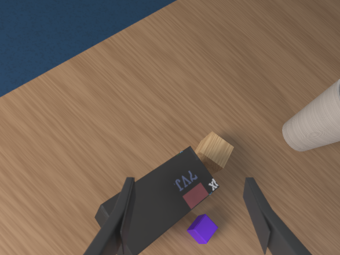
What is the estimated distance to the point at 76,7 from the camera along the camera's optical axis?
1.434 meters

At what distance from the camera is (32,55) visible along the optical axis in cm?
122.8

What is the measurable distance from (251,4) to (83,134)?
0.402m

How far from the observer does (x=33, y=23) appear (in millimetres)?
1304

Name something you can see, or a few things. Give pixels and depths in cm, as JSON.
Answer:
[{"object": "cube", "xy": [214, 152], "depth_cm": 27.9}, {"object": "block", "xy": [202, 228], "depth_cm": 25.2}, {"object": "cup", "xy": [325, 117], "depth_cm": 29.2}, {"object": "box", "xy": [163, 199], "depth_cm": 18.5}]

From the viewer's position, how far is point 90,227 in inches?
9.47

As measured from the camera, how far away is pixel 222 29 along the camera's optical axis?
0.419 metres

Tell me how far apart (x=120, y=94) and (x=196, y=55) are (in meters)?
0.138

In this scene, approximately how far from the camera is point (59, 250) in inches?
8.89

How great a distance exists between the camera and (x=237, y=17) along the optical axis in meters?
0.446

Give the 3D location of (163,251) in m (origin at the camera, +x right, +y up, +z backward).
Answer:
(-0.007, -0.123, -0.251)

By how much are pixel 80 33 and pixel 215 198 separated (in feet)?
4.395

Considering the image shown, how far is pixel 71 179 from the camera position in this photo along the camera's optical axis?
25.3 centimetres

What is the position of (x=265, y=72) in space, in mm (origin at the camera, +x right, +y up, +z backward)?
(155, 89, -408)

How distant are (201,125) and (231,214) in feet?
0.370

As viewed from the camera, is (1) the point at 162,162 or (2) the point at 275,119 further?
(2) the point at 275,119

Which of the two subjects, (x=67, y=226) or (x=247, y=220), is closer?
(x=67, y=226)

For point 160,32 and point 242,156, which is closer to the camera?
point 242,156
